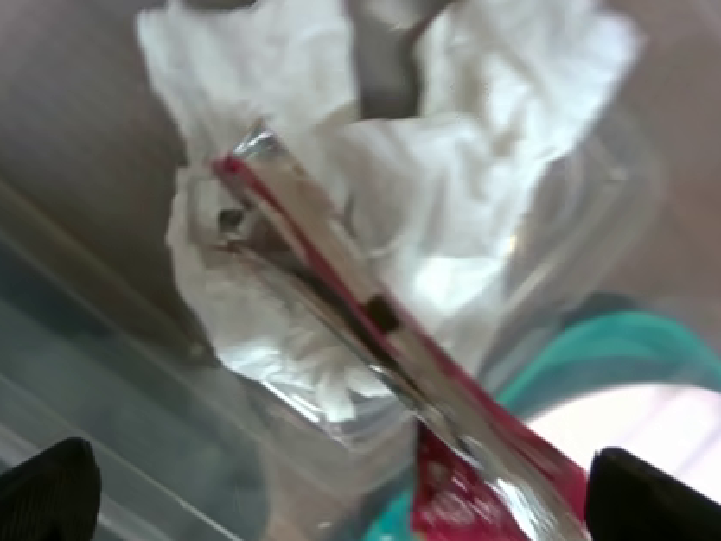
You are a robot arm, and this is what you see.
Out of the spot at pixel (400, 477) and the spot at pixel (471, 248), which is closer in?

spot at pixel (471, 248)

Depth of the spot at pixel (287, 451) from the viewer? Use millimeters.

233

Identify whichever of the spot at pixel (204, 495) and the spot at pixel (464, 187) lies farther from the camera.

spot at pixel (204, 495)

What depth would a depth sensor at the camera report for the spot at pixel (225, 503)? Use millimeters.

235

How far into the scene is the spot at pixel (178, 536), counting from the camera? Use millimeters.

235

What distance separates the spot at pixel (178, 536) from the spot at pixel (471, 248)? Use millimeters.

172

